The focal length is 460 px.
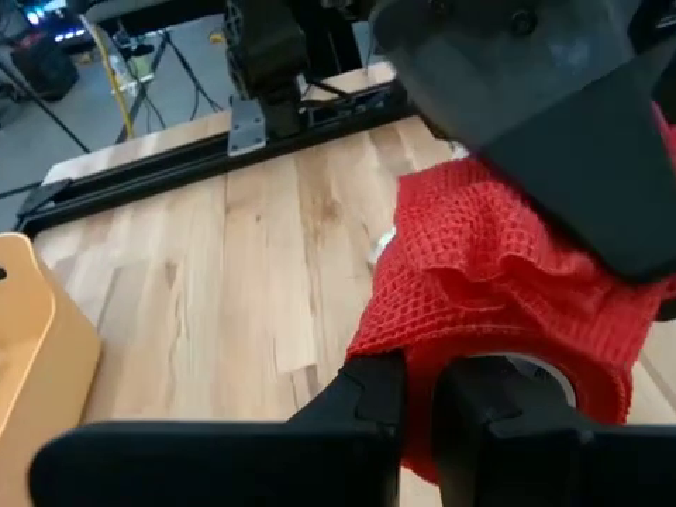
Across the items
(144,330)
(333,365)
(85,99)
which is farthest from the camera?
(85,99)

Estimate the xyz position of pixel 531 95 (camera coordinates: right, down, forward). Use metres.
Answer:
(0.040, -0.033, 0.092)

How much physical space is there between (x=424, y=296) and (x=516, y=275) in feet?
0.056

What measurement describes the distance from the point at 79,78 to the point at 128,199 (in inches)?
161.95

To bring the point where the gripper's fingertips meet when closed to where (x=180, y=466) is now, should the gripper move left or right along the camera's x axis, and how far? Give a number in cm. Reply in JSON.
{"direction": "left", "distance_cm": 3.0}

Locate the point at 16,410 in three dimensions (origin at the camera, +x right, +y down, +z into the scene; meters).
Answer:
(-0.218, 0.107, 0.323)

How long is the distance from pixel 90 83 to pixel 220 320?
416.4cm

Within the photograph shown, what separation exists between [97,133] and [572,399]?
11.515 feet

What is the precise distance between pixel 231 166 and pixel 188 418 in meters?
0.346

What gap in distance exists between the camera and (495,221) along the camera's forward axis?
0.276 ft

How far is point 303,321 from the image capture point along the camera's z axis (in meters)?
0.407

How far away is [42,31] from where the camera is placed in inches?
144.02

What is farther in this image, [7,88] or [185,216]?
[7,88]

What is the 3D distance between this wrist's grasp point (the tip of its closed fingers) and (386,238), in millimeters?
343

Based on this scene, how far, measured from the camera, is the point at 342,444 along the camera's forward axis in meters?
0.034

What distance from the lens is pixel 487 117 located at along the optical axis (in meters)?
0.095

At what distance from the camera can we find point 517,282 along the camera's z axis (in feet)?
0.260

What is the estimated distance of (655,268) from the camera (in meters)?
0.071

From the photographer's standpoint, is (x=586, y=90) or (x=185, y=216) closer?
(x=586, y=90)

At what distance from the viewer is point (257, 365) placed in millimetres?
387

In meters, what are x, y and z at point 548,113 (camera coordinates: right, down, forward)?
(0.042, -0.028, 0.088)

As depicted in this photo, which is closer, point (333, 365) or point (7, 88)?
point (333, 365)

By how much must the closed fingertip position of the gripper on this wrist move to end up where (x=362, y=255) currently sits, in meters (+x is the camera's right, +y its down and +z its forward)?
(0.006, -0.018, 0.335)

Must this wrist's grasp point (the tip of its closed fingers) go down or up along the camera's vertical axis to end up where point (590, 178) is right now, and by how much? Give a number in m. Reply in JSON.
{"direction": "up", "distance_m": 0.034}

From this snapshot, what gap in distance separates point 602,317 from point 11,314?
51.7 cm

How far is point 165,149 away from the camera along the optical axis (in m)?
0.698

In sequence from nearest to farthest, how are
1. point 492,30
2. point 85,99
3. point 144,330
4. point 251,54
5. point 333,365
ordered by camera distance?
point 492,30 < point 333,365 < point 144,330 < point 251,54 < point 85,99
